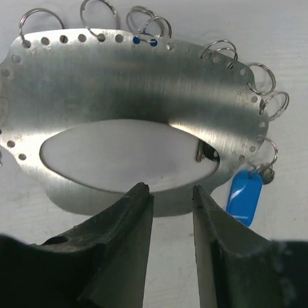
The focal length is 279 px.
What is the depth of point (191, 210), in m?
0.203
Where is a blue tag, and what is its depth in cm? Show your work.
Location: (245, 196)
Endpoints: (229, 192), (258, 200)
Apparent size = sqrt((258 - 229)^2 + (200 - 192)^2) = 30 px
Real size ≈ 2.3 cm
Depth = focal length * real size / apparent size = 279 * 2.3 / 30 = 21.4 cm
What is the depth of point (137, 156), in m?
0.184
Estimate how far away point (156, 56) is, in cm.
16.9
